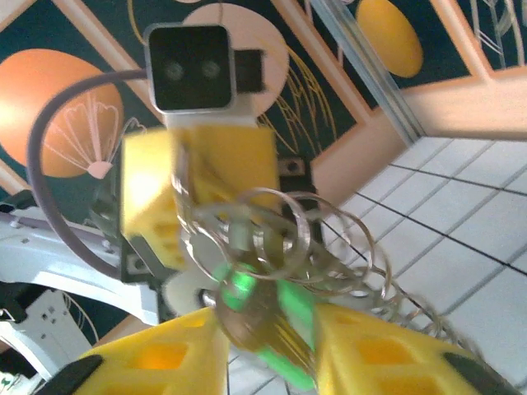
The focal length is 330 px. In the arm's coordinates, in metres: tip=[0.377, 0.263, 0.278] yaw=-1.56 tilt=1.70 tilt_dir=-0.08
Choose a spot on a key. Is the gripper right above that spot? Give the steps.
Key: at (288, 333)
Where the gripper would land: (270, 320)
Offset right in the image: about 0.004 m
Offset up in the image: about -0.007 m
Image right, in the arm's axes = (cos(yaw), sin(yaw)) = (cos(-1.56), sin(-1.56)) = (0.011, -1.000)
Image up, in the arm's axes = (-sin(yaw), cos(yaw)) = (1.000, 0.011)
Move = offset right * image right + offset up * image up = 0.004 * (0.011, -1.000) + (-0.007) * (1.000, 0.011) = (-0.007, -0.004) m
Goal = tip + move = (0.377, 0.263) + (-0.007, -0.004) = (0.370, 0.259) m
Length of the move = sqrt((-0.007)^2 + (-0.004)^2) = 0.008 m
Lined up (within 0.02 m)? 0.008 < 0.02, so yes
